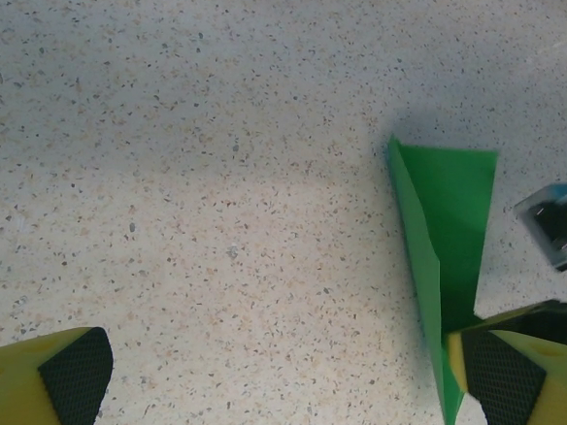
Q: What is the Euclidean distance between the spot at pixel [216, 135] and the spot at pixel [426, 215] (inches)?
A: Approximately 6.9 inches
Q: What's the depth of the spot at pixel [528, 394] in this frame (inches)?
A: Approximately 2.8 inches
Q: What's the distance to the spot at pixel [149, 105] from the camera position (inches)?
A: Approximately 9.6 inches
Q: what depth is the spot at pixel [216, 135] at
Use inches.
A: Approximately 10.1 inches
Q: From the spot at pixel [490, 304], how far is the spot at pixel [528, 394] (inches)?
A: Approximately 11.1 inches
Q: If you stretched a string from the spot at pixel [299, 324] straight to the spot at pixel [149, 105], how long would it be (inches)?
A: Approximately 6.9 inches
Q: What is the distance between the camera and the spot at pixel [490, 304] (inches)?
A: Approximately 12.6 inches
